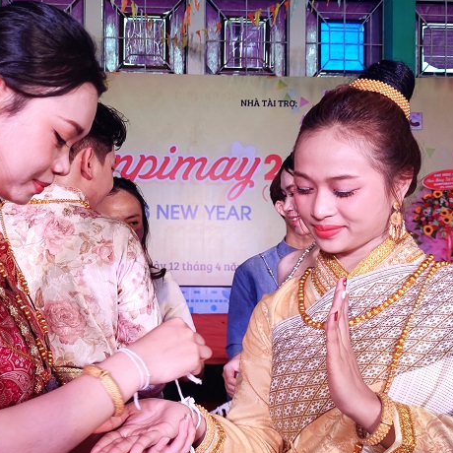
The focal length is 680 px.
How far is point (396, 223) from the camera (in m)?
0.949
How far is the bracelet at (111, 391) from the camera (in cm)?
75.5
